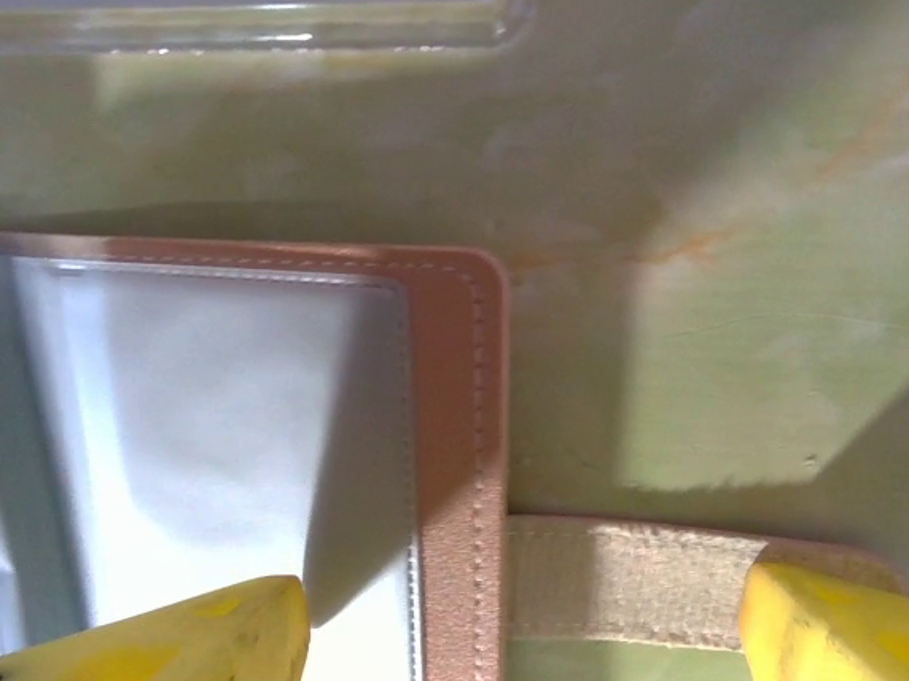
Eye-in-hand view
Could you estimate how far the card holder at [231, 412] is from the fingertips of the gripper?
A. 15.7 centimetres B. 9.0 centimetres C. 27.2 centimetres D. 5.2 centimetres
D
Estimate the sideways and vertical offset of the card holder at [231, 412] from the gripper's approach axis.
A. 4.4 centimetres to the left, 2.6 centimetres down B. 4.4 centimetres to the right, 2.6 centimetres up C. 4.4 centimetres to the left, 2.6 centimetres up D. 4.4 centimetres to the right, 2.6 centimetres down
C
